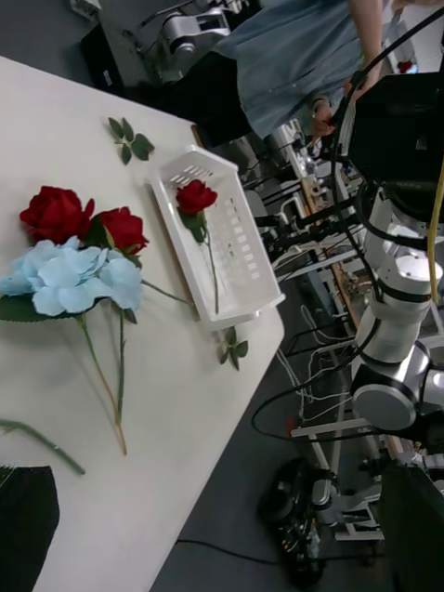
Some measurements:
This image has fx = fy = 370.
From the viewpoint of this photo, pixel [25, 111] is 523 mm away.
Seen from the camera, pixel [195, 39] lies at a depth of 1897 mm.
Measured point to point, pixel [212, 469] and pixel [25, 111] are 644 mm apart.
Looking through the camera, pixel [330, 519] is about 2211 mm away.
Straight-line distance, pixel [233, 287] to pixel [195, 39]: 1645 mm.
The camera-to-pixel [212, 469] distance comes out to 637 mm.
